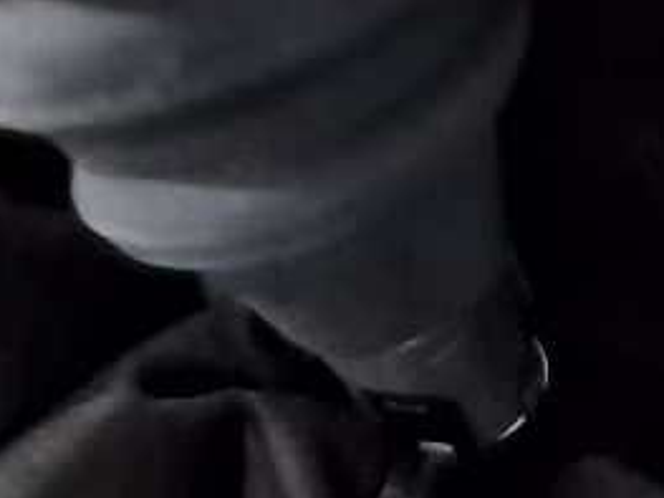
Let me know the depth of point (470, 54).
6.7 centimetres
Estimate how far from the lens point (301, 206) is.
6.5 centimetres
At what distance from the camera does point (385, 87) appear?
6.4 centimetres
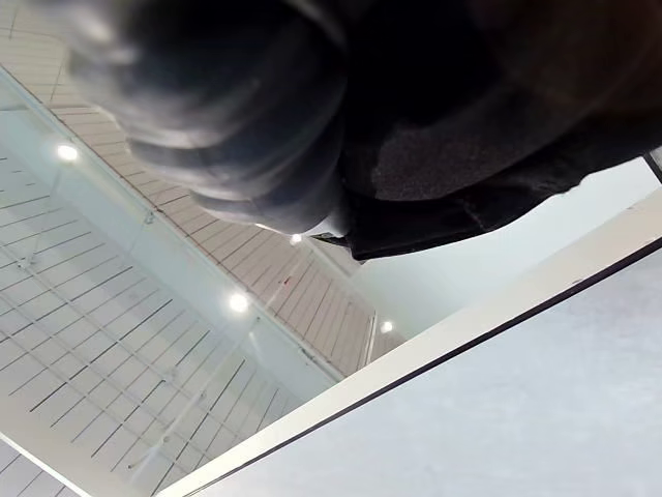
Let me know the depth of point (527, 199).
9.6 centimetres
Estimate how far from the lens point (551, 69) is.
7.6 centimetres
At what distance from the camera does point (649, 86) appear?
7.8 centimetres
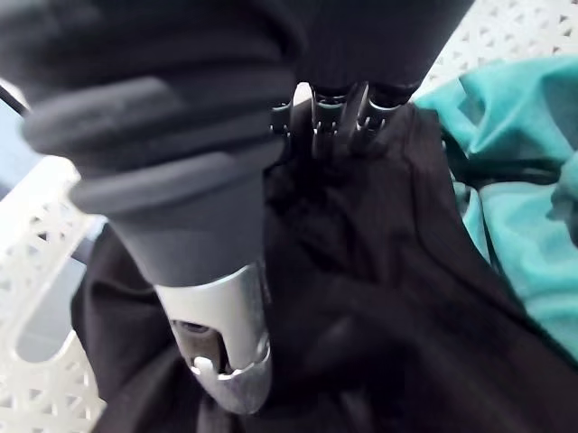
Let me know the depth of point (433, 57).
7.4 centimetres
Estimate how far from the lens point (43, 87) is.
4.0 centimetres
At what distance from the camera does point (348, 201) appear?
13.5 centimetres
